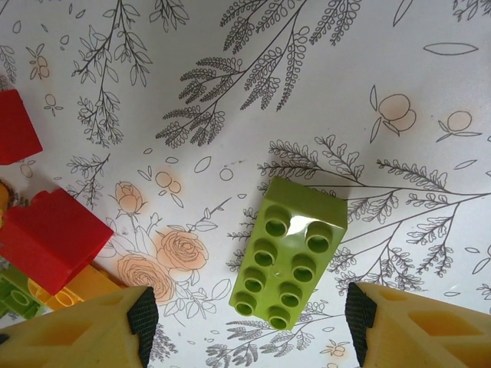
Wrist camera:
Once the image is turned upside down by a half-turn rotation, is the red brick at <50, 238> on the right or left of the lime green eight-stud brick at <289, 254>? Right
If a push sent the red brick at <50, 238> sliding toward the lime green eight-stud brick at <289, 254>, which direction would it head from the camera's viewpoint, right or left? Right
